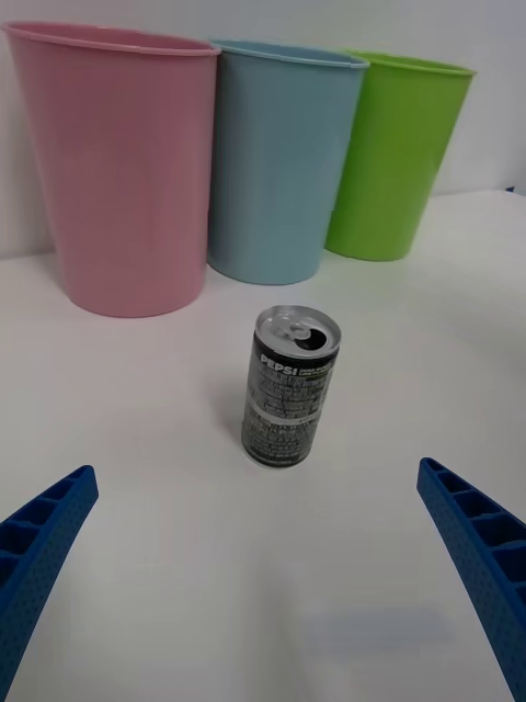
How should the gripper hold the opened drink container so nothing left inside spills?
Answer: Gently by its sides, kept upright.
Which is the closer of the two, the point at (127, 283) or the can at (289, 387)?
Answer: the can at (289, 387)
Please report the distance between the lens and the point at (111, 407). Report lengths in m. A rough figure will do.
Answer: 0.33 m
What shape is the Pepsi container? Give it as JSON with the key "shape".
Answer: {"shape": "cylinder"}
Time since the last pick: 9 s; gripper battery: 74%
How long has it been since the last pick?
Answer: It has been 9 s since the last pick.
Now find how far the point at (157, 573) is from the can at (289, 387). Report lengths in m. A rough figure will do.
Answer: 0.13 m
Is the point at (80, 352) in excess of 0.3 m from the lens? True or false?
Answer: true
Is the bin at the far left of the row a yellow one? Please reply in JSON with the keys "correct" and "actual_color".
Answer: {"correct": false, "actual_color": "pink"}
